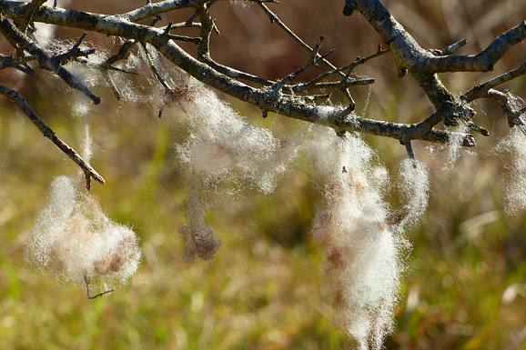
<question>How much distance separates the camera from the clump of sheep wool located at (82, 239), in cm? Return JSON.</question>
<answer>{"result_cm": 51.9}</answer>
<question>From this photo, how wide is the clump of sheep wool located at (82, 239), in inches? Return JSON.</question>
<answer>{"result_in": 2.6}</answer>
